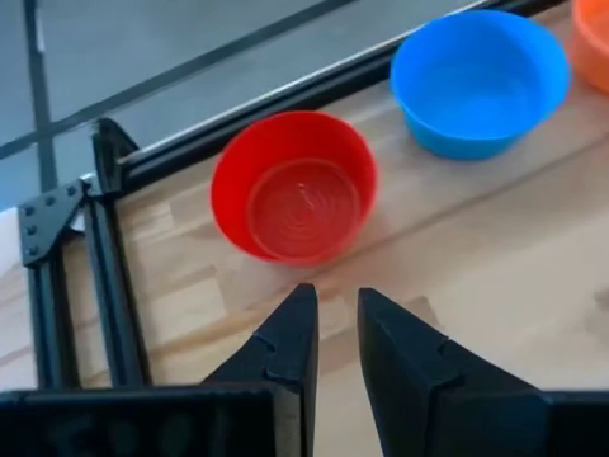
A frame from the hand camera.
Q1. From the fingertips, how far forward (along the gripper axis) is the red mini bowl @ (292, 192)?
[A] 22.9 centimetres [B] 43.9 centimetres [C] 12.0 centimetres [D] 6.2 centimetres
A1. [A] 22.9 centimetres

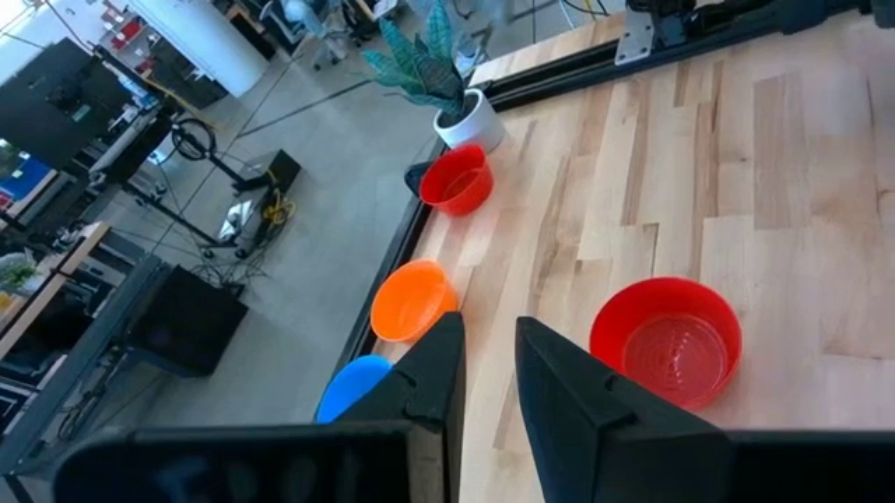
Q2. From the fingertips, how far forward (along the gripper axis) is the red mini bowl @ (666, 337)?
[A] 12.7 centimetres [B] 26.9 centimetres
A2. [B] 26.9 centimetres

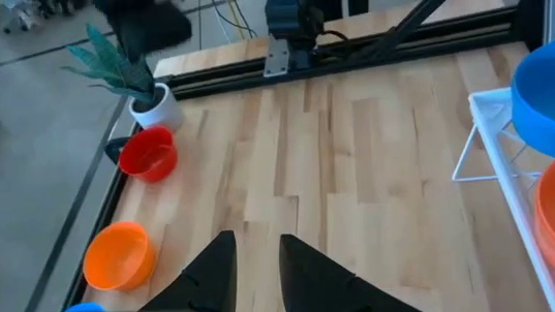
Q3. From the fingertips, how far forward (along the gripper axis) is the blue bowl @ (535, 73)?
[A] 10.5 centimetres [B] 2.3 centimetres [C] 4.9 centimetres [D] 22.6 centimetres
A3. [D] 22.6 centimetres

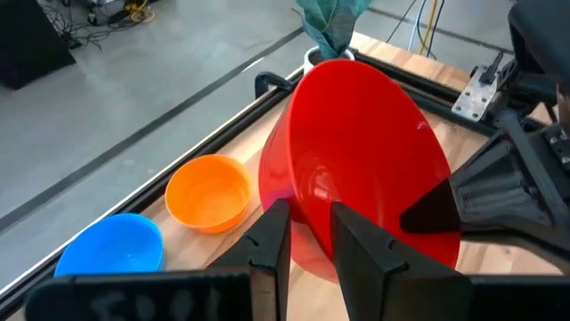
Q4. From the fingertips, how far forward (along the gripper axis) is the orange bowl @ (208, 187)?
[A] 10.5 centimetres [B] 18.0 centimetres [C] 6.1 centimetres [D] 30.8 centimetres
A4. [D] 30.8 centimetres

